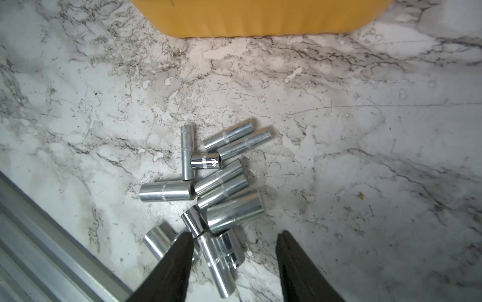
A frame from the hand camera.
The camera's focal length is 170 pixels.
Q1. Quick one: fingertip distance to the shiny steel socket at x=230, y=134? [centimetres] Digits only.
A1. 8.3

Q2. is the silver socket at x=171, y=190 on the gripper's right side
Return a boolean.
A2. False

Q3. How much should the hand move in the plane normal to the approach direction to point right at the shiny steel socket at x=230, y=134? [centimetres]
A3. left by 0.6, up by 3.0

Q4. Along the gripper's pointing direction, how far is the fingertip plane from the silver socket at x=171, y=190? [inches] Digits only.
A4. 2.1

